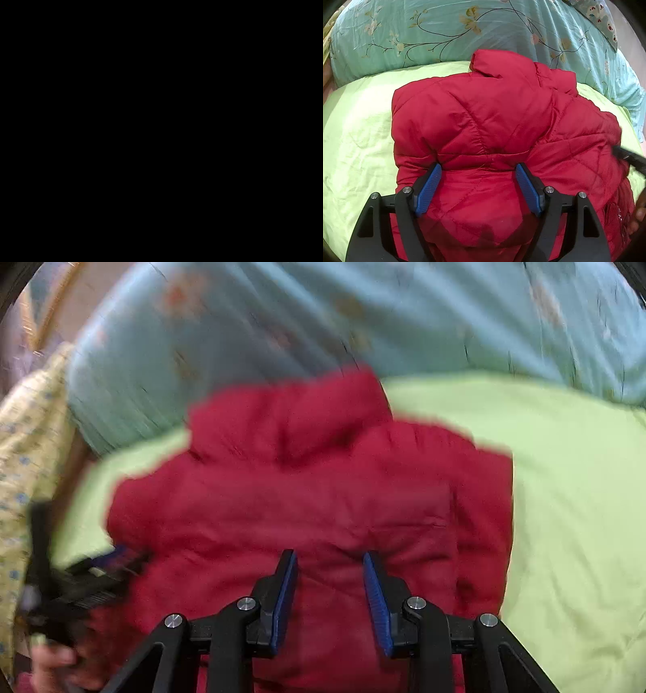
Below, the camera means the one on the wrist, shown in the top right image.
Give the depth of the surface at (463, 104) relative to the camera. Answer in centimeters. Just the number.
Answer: 10.7
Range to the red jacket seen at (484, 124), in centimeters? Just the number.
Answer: 10.8
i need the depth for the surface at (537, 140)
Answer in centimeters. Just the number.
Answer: 11.9
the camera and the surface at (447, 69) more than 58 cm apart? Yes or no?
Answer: no
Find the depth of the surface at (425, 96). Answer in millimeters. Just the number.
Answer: 109
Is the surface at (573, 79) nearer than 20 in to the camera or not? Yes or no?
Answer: yes
